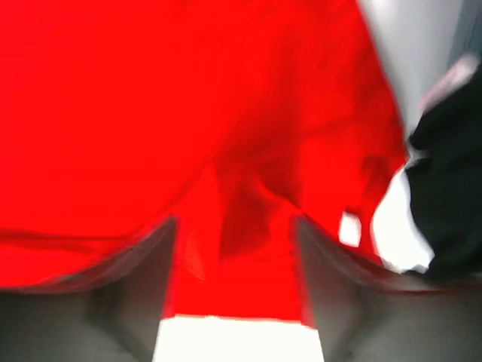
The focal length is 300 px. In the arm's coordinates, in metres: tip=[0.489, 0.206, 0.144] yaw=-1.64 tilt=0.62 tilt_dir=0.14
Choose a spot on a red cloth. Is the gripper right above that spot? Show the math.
Red cloth: at (236, 116)
Where the gripper would land: (256, 169)
Offset right in the picture ~ -0.017 m
Offset up in the picture ~ 0.046 m
Picture right, in the arm's axes = (cos(yaw), sin(yaw)) = (cos(-1.64), sin(-1.64)) = (-0.069, -0.998)
Picture up, in the arm's axes = (-sin(yaw), cos(yaw)) = (0.998, -0.069)
Move = offset right * picture right + offset up * picture up = -0.017 * (-0.069, -0.998) + 0.046 * (0.998, -0.069) = (0.047, 0.014) m
New position = tip + move = (0.489, 0.206) + (0.047, 0.014) = (0.536, 0.220) m
Length of the move = sqrt(0.047**2 + 0.014**2) = 0.049 m
Lined up (within 0.02 m)? 0.049 >= 0.02, so no
